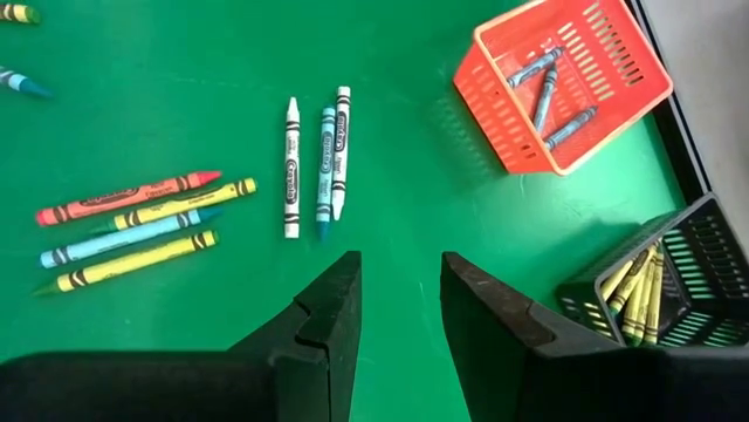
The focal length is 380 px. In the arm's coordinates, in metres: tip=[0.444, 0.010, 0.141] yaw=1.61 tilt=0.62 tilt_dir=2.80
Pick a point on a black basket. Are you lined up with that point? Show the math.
Black basket: at (655, 281)
Spot straight below the gripper: (333, 284)
Error right in the picture ≈ 0.279 m
Error up in the picture ≈ 0.004 m
Picture right, in the arm's axes = (cos(yaw), sin(yaw)) = (cos(1.61), sin(1.61)) = (-0.039, 0.999)
Picture up, in the arm's axes = (-sin(yaw), cos(yaw)) = (-0.999, -0.039)
Move = error right * picture right + error up * picture up = 0.279 * (-0.039, 0.999) + 0.004 * (-0.999, -0.039) = (-0.015, 0.279) m
Target = tip + move = (0.444, 0.010) + (-0.015, 0.279) = (0.429, 0.289) m
Distance to move = sqrt((-0.015)^2 + 0.279^2) = 0.279 m
Lined up (within 0.02 m)? 0.279 >= 0.02, so no
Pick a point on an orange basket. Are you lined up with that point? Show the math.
Orange basket: at (567, 81)
Spot straight below the gripper: (333, 284)
Error right in the picture ≈ 0.207 m
Error up in the picture ≈ 0.179 m
Picture right, in the arm's axes = (cos(yaw), sin(yaw)) = (cos(1.61), sin(1.61)) = (-0.039, 0.999)
Picture up, in the arm's axes = (-sin(yaw), cos(yaw)) = (-0.999, -0.039)
Move = error right * picture right + error up * picture up = 0.207 * (-0.039, 0.999) + 0.179 * (-0.999, -0.039) = (-0.187, 0.200) m
Target = tip + move = (0.444, 0.010) + (-0.187, 0.200) = (0.257, 0.210) m
Distance to move = sqrt((-0.187)^2 + 0.200^2) = 0.274 m
Lined up (within 0.02 m)? 0.274 >= 0.02, so no
